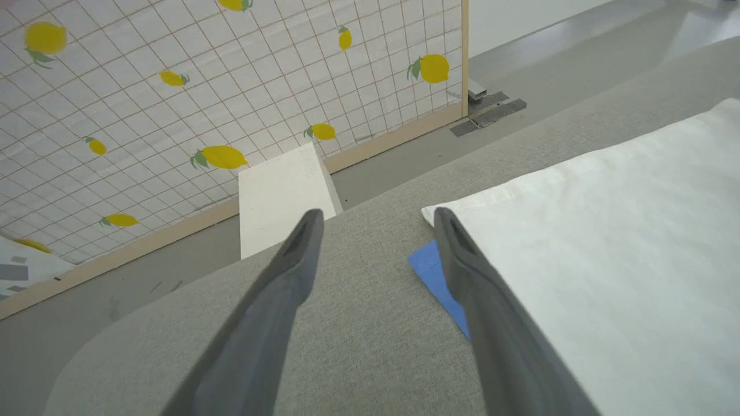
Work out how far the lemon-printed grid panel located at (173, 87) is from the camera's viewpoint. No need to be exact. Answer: Estimated at 0.59 metres.
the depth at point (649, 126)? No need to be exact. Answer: 0.29 metres or so.
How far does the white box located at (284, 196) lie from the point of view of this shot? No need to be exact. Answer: Roughly 0.70 metres from the viewpoint.
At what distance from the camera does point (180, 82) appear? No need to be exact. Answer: Approximately 0.59 metres.
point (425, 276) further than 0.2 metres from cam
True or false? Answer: True
